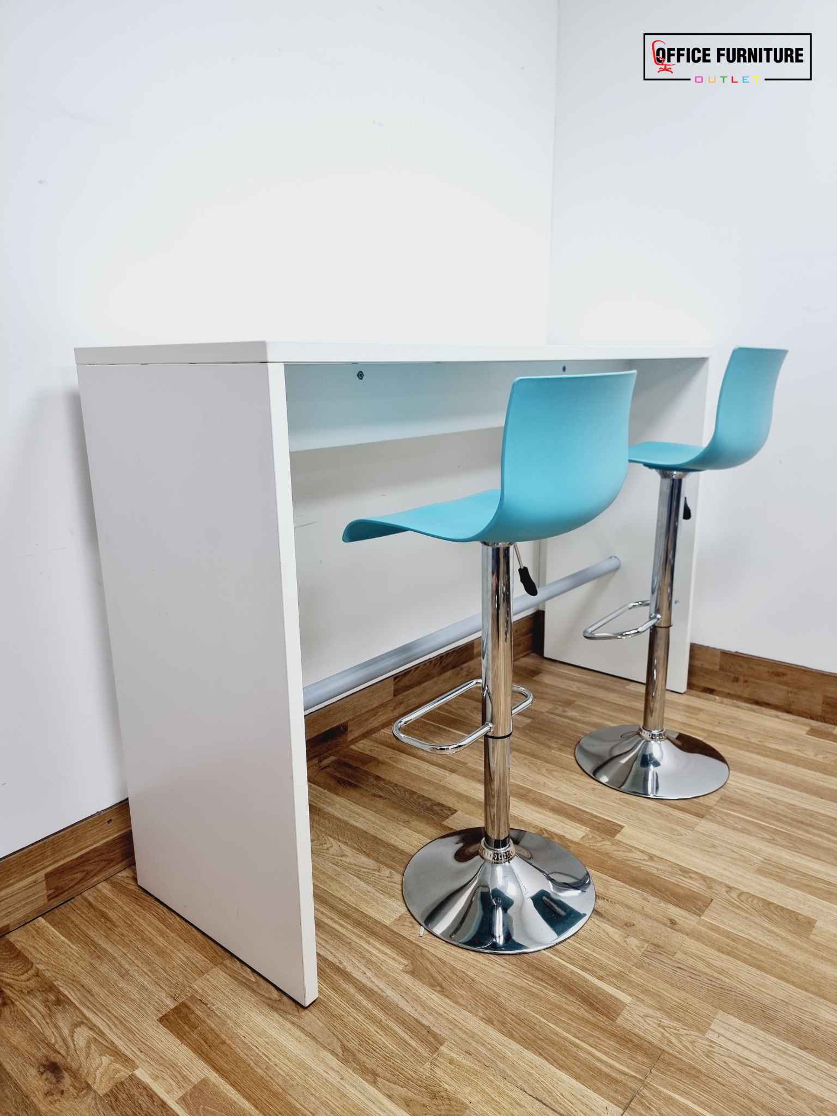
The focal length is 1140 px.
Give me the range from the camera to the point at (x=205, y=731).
Around 7.5 feet.
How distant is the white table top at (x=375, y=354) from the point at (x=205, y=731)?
Around 2.7 feet.
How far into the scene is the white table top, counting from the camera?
Around 6.9 feet.
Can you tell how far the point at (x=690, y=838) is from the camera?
Around 9.0 feet.
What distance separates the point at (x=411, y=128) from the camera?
Around 10.3 feet.
